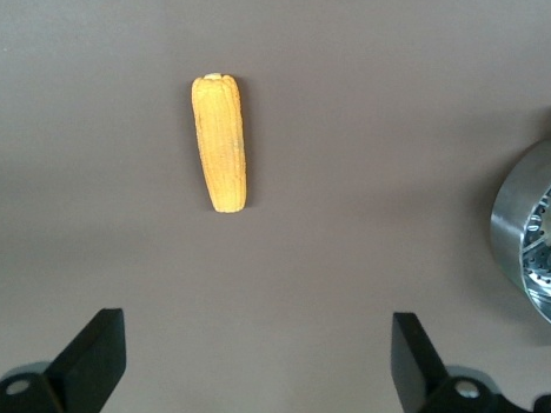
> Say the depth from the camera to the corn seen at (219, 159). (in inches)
about 19.4 inches
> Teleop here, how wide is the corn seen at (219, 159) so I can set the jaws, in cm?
about 4.9 centimetres
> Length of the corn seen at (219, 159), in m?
about 0.156 metres
